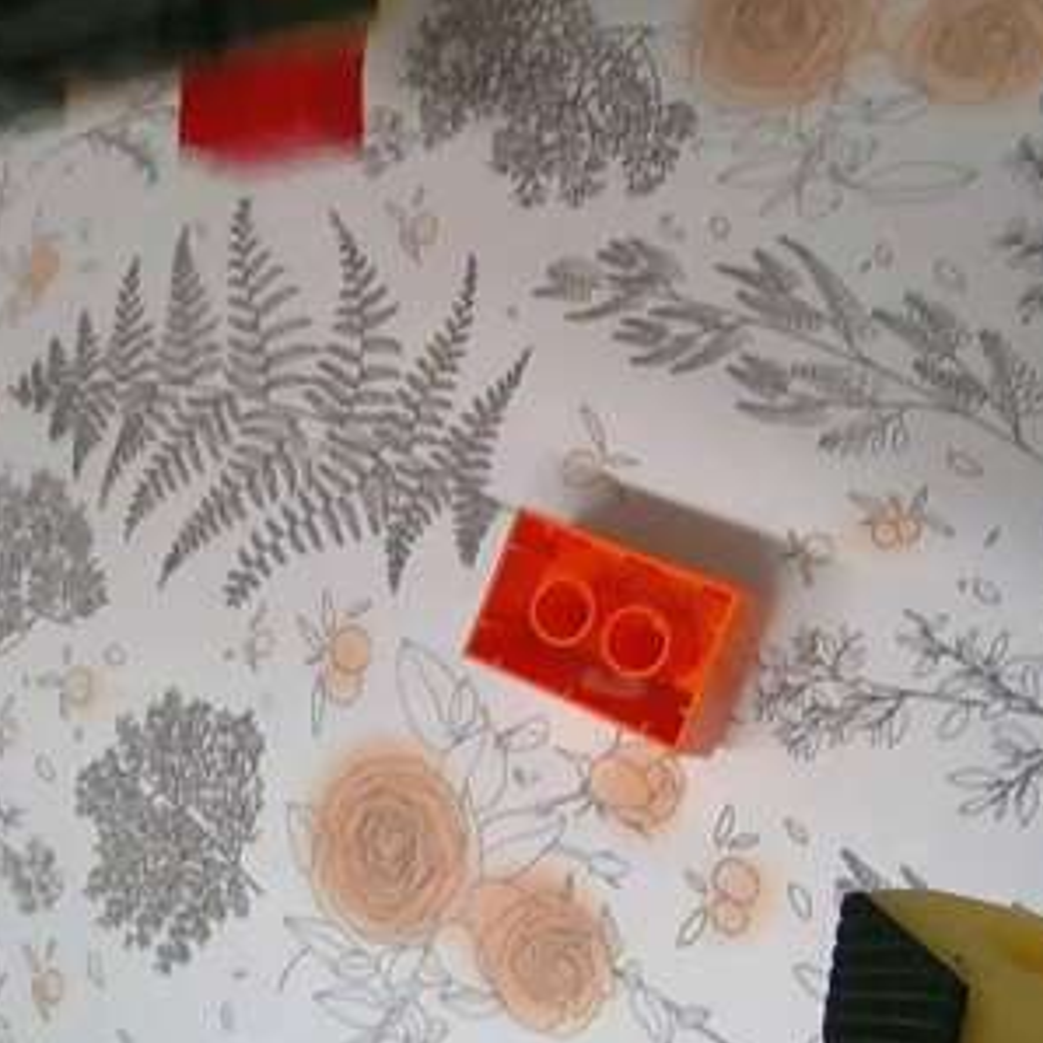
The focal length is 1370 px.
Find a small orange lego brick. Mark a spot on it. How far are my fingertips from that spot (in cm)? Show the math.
Where the fingertips would meet: at (395, 960), depth ≈ 9.3 cm
Small orange lego brick: at (628, 635), depth ≈ 25.4 cm
Forward = object depth - fingertip depth = 25.4 - 9.3 = 16.1 cm
Right of the fingertips ≈ 4.5 cm
Down from the fingertips ≈ 0.1 cm
Straight-line distance = √(forward² + right² + down²) = √(16.1² + 4.5² + 0.1²) = 16.7 cm
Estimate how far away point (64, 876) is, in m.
0.336
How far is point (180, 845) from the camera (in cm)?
32.0
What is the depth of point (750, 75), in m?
0.290
